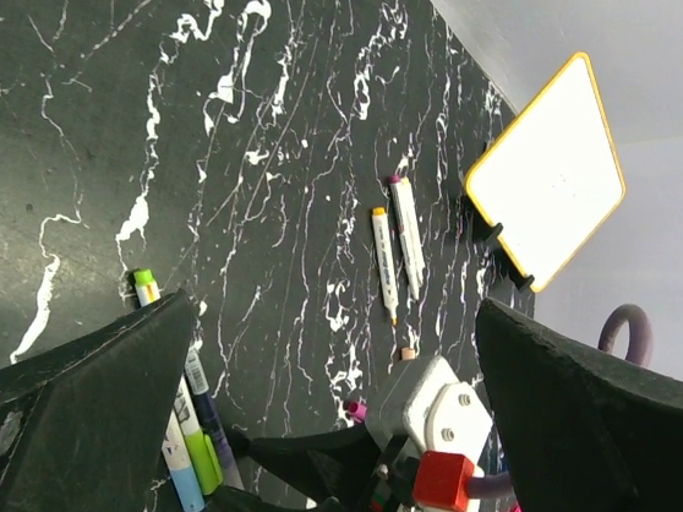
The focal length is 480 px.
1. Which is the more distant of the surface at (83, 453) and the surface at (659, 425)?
the surface at (83, 453)
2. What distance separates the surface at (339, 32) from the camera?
16.3 in
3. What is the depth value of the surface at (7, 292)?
8.5 in
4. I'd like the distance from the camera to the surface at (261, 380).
13.2 in
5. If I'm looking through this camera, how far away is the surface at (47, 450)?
3.0 in
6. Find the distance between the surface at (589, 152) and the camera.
25.0 in
